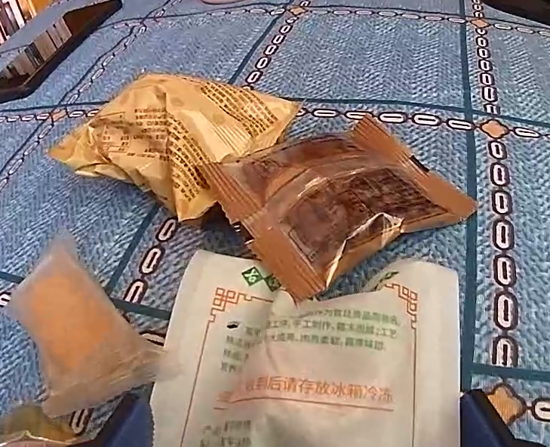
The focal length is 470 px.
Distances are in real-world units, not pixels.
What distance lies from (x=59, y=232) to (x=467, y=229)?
0.554 ft

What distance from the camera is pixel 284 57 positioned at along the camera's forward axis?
0.261m

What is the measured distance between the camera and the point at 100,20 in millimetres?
381

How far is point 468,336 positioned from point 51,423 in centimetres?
12.5

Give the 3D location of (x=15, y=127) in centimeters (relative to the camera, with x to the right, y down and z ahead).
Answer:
(-17.6, -6.9, 27.5)

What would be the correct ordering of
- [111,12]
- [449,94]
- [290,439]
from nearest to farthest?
[290,439] → [449,94] → [111,12]

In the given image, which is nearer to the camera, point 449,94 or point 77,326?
point 77,326

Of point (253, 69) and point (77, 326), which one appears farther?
point (253, 69)

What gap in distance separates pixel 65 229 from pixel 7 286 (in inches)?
1.44

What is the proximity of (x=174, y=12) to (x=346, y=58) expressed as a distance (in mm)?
181

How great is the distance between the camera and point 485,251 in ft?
0.483

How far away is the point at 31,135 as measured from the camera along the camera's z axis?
262mm

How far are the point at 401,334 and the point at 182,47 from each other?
25.7cm

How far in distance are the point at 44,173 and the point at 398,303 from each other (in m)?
0.198

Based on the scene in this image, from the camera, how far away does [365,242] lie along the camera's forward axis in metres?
0.138

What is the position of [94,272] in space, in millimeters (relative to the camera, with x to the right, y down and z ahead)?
(-71, 18, 172)

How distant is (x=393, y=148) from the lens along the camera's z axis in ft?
0.589

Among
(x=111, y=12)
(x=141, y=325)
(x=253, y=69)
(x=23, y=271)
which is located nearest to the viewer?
(x=141, y=325)

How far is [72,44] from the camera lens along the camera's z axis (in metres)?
0.349

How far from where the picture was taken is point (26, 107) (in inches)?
11.42

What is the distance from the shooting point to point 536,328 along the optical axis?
12.4 centimetres

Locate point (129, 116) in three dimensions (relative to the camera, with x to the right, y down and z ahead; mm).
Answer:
(-58, -43, 175)

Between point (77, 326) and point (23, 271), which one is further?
point (23, 271)
